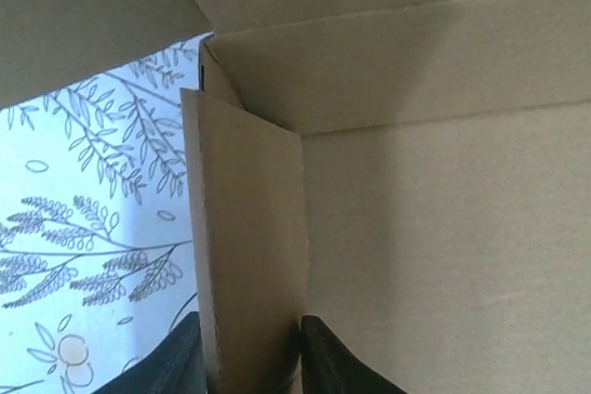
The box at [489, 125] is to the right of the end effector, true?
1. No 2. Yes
2. Yes
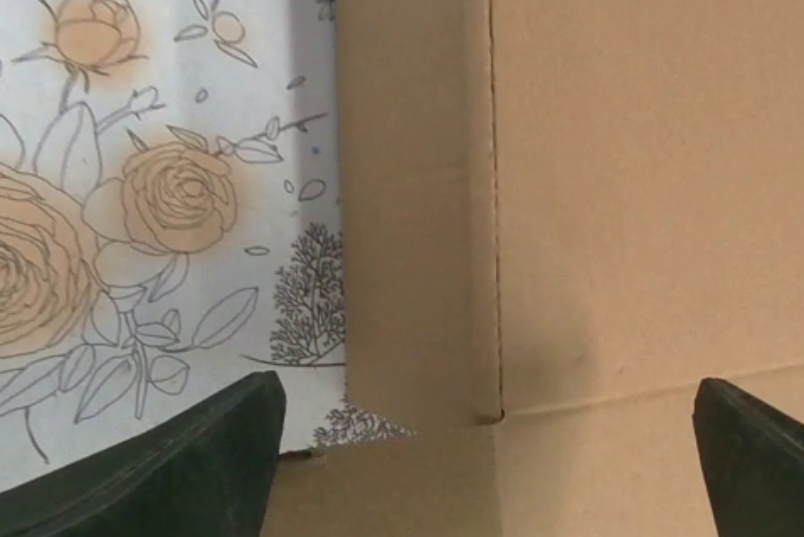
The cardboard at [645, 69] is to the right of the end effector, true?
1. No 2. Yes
2. Yes
